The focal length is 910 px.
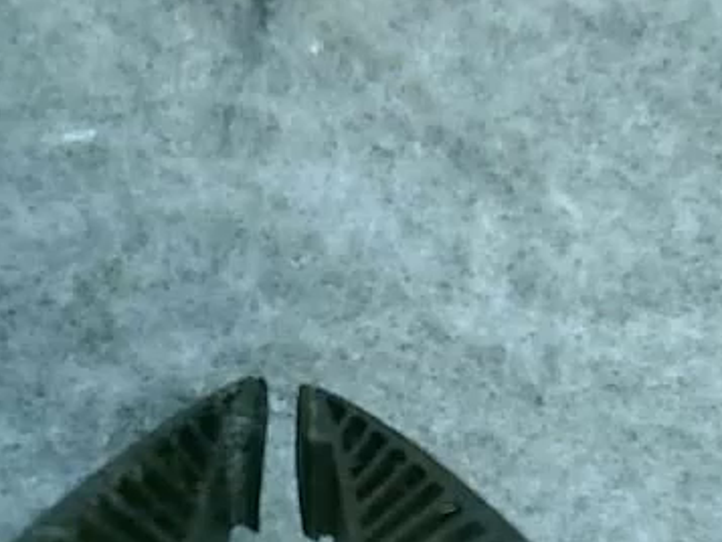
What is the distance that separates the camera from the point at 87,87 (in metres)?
0.13

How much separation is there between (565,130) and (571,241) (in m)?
0.02

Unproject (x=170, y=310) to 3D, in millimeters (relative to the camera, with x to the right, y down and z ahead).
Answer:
(-28, 6, 132)

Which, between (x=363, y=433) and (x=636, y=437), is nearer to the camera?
(x=363, y=433)

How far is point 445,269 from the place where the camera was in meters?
0.14

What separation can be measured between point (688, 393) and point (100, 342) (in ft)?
0.29

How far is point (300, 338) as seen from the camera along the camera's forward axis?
0.13 m

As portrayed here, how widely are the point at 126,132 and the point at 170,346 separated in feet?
0.11

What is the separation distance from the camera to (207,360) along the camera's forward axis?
132 millimetres

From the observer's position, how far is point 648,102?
0.14 meters

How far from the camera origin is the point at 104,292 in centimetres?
13.1

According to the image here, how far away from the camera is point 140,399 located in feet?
0.43

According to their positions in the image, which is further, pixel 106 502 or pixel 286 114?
pixel 286 114

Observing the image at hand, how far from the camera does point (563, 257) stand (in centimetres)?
14.0

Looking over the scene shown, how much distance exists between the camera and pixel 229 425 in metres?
0.11

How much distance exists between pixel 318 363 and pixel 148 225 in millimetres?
32

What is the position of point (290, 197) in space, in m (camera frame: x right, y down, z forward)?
(-0.011, -0.011, 0.135)

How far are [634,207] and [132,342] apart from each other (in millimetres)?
79

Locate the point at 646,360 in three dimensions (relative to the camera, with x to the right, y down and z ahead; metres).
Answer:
(0.043, 0.014, 0.140)
